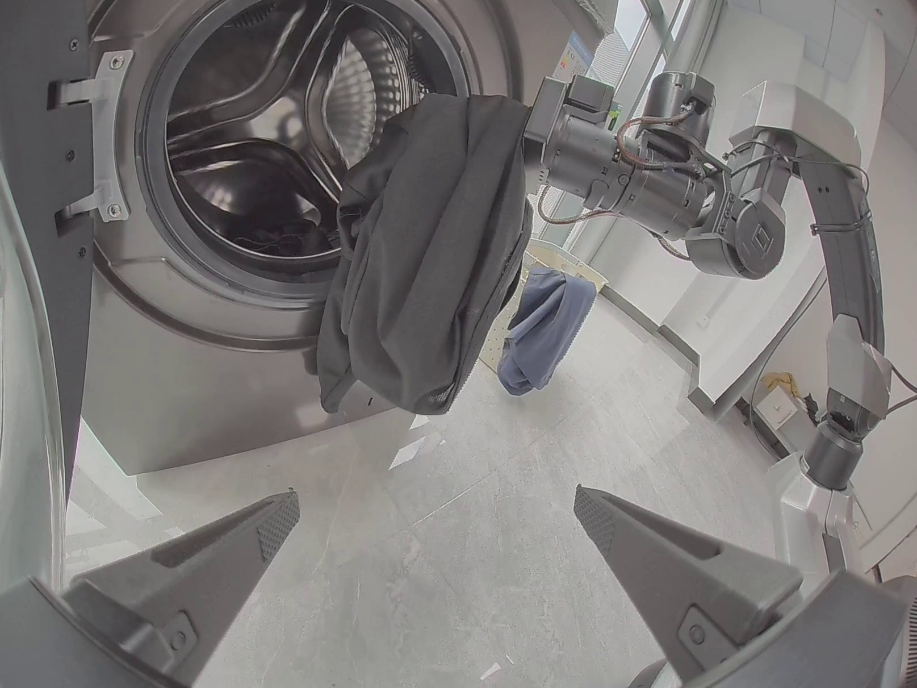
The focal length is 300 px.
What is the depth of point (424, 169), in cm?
17.8
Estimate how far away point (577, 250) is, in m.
2.037
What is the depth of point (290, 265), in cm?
34.2
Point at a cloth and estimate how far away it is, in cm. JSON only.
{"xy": [557, 300], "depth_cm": 63.4}
